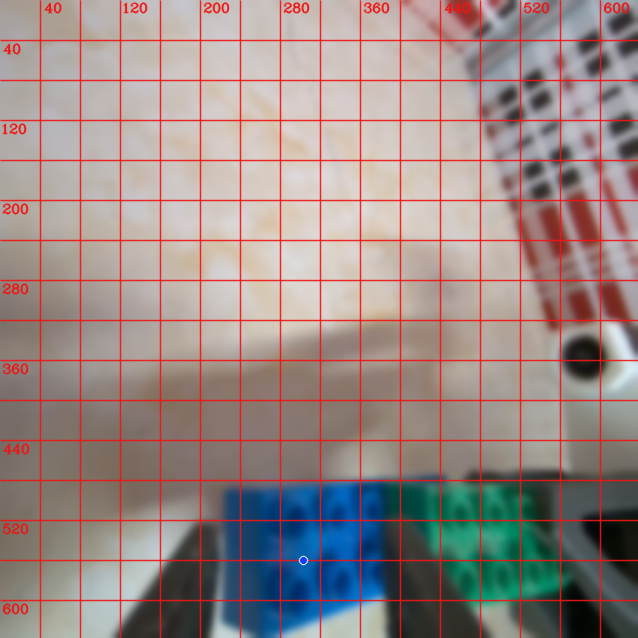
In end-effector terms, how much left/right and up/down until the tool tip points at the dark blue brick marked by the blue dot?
Right: 0.0in, down: 0.7in.
